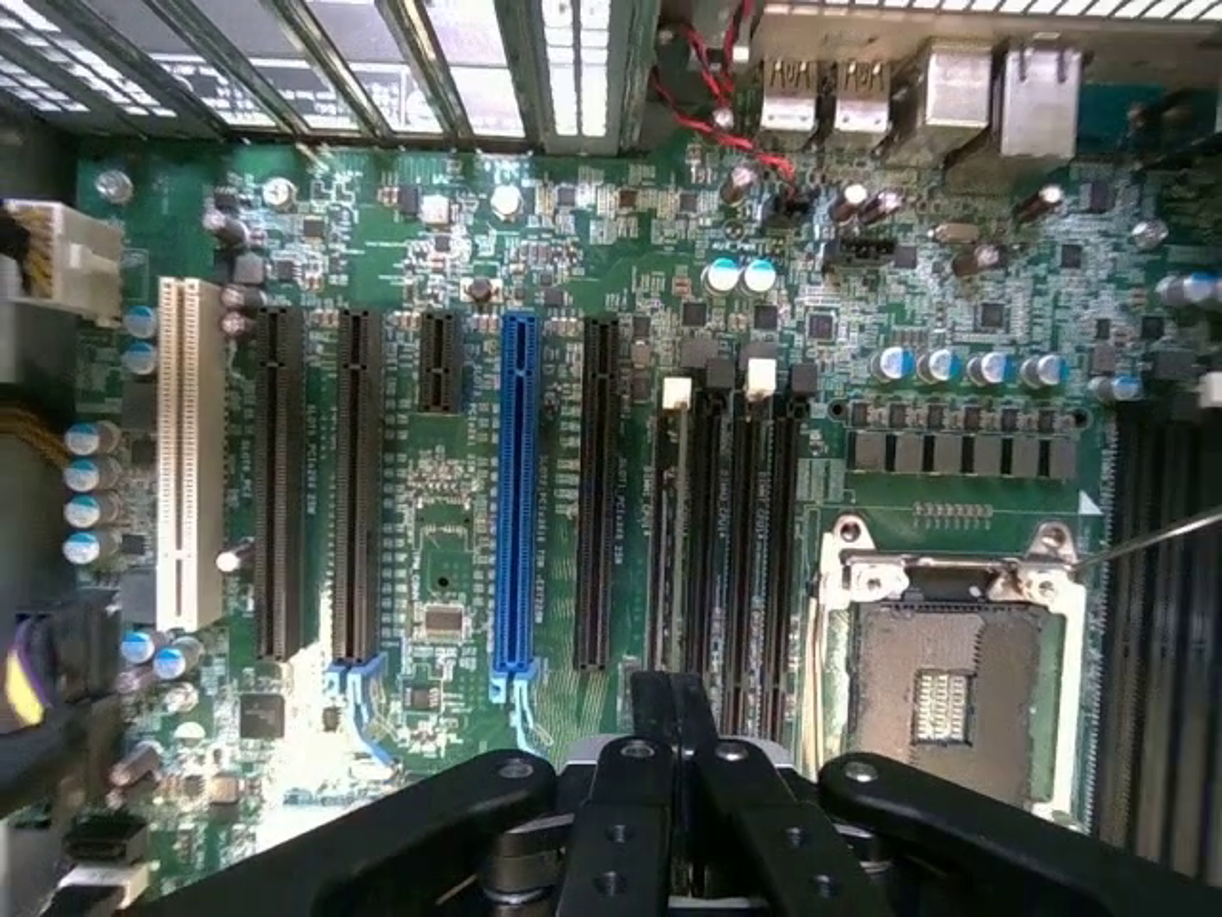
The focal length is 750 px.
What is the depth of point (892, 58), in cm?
17.4
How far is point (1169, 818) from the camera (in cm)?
20.6
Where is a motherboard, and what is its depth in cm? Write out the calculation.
Position in the image: (499, 434)
Endpoints: (109, 519), (1109, 505)
Apparent span = sqrt((1109 - 109)**2 + (519 - 505)**2) = 1000 px
True span ~ 26.6 cm
Depth = focal length * true span / apparent span = 750 * 26.6 / 1000 = 19.9 cm
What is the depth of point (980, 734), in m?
0.203
